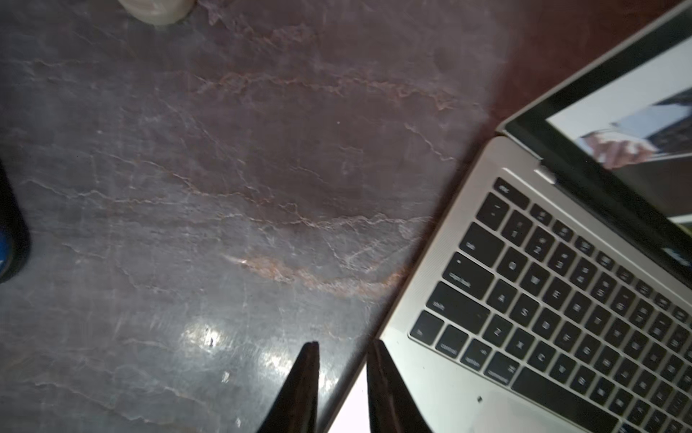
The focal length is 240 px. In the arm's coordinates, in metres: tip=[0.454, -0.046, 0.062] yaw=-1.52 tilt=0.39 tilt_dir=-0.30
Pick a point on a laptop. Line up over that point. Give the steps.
Laptop: at (534, 332)
Where the gripper would land: (332, 297)
Offset right in the picture ≈ 0.131 m
Offset up in the picture ≈ -0.029 m
Picture right, in the arm's axes = (cos(yaw), sin(yaw)) = (cos(-1.52), sin(-1.52)) = (0.051, -0.999)
Picture up, in the arm's axes = (-sin(yaw), cos(yaw)) = (0.999, 0.051)
Move = offset right * picture right + offset up * picture up = 0.131 * (0.051, -0.999) + (-0.029) * (0.999, 0.051) = (-0.022, -0.132) m
New position = tip + move = (0.454, -0.046) + (-0.022, -0.132) = (0.432, -0.178) m
Length of the move = sqrt((-0.022)^2 + (-0.132)^2) = 0.134 m
Lined up to begin with (within 0.02 m)? 0.134 >= 0.02, so no
